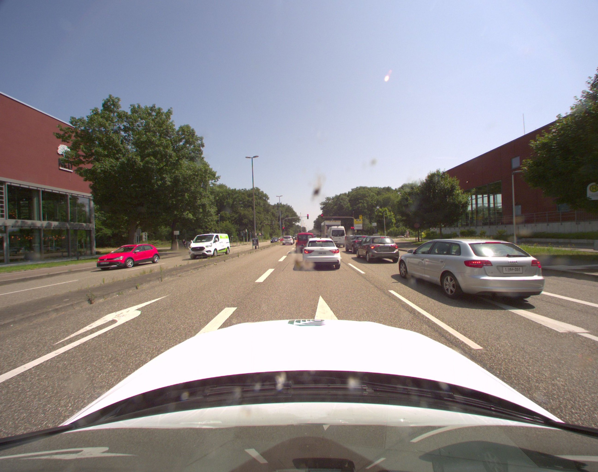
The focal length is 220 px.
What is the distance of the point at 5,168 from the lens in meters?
18.8

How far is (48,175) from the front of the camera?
22.0 m

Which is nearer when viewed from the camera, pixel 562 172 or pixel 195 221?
pixel 562 172

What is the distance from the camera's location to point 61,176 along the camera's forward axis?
2313cm

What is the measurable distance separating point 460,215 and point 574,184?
46.4ft

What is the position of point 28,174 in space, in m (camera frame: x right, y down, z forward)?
(-25.05, -5.44, 20.39)

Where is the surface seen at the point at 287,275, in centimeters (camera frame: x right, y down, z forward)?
(-60, 155, 858)

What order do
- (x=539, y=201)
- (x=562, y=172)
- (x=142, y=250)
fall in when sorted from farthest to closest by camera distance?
(x=539, y=201)
(x=142, y=250)
(x=562, y=172)

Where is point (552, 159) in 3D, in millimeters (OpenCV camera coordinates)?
(11903, -3551, 10680)

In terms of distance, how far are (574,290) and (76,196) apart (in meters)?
37.6

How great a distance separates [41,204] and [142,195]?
8.57 meters

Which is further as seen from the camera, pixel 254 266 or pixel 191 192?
pixel 191 192

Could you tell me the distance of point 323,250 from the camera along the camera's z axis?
9.78 metres

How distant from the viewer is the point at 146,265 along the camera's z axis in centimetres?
1520

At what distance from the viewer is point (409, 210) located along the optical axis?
30.5 metres

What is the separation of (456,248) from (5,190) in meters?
32.1

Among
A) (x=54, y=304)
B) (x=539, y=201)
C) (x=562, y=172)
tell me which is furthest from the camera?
(x=539, y=201)

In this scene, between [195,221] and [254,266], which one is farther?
[195,221]

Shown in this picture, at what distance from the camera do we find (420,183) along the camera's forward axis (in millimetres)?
26356

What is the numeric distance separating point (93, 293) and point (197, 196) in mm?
23744

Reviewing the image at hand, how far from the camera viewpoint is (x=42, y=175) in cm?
2151

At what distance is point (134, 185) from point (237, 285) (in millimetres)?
25960

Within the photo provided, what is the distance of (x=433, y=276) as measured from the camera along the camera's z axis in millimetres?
6146
